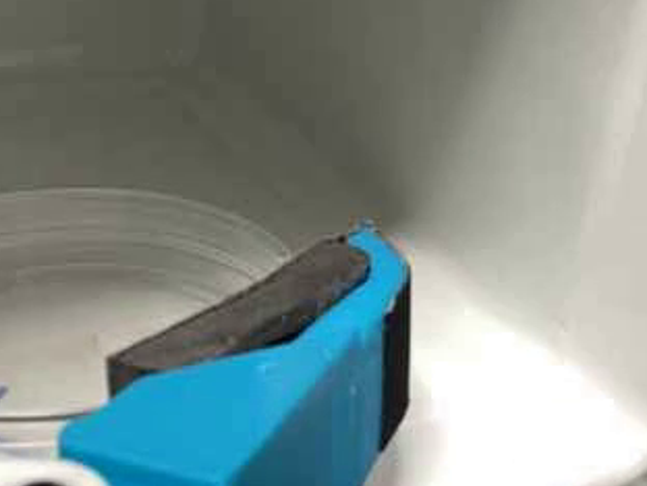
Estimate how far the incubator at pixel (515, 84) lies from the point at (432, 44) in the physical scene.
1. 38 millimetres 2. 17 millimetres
1
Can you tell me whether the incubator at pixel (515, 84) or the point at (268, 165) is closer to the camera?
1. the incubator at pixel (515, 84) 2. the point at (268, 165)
1
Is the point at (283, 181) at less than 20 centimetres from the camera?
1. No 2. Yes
1
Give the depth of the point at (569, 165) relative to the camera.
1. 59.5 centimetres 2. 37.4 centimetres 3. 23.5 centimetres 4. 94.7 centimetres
3
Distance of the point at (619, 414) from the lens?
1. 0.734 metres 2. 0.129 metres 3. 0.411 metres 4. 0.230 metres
4
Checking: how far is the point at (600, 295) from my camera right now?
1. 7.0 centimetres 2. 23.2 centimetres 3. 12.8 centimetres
2
